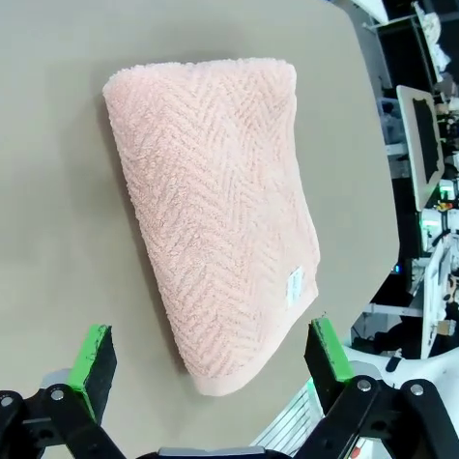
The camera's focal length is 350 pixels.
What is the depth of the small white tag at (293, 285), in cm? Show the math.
True span: about 3.5 cm
Edge pixels: (292, 305), (295, 269)
Span in pixels = sqrt((295 - 292)^2 + (305 - 269)^2) = 36 px
Distance = focal length * true span / span in pixels = 350 * 3.5 / 36 = 34.0 cm
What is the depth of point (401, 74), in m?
3.406
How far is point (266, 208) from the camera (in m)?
0.290
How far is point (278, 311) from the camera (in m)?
0.310
